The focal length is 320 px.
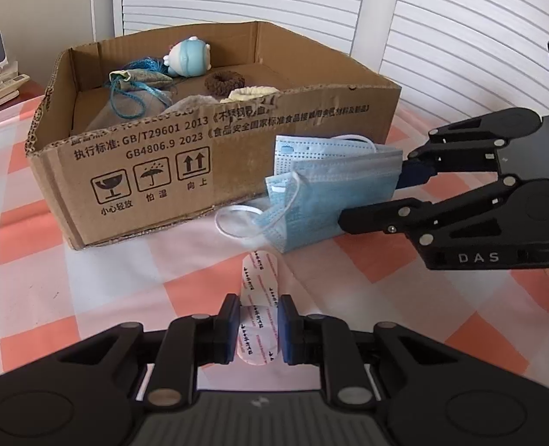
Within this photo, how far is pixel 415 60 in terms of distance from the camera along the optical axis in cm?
39.2

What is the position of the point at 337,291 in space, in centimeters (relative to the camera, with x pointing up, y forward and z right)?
(-3.9, 18.3, 3.7)

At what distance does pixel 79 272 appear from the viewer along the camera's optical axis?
16.8cm

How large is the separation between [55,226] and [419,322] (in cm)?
24.6

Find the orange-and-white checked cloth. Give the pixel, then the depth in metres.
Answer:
[2,281], 0.151 metres

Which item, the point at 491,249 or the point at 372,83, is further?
the point at 372,83

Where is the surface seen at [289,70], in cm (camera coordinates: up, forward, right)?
(17.8, 35.0, 2.0)

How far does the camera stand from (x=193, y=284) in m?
0.18

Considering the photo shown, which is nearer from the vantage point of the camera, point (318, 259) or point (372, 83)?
point (318, 259)

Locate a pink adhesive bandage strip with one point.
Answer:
(261, 281)

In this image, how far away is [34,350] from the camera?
0.13 m

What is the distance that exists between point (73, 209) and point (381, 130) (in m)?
0.22

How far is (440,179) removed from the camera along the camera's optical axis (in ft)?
0.90

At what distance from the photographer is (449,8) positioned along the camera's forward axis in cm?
31.6

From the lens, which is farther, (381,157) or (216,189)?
(216,189)

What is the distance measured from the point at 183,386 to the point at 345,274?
14.4 centimetres

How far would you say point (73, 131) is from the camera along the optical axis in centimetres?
24.3

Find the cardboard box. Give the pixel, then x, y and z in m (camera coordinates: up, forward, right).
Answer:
[141, 177], at (0.025, 0.165, -0.072)

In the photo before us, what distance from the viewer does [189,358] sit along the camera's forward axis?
7.4 centimetres

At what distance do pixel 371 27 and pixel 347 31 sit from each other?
0.07 meters
